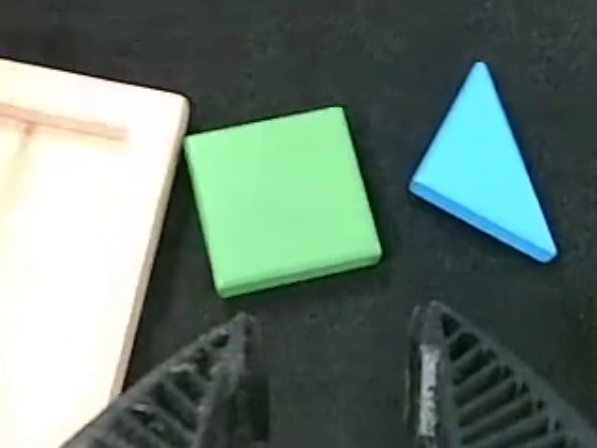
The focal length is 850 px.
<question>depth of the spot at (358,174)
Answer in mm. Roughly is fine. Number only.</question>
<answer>184</answer>
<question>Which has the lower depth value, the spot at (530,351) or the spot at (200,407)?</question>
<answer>spot at (200,407)</answer>
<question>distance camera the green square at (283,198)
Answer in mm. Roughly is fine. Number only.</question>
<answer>182</answer>
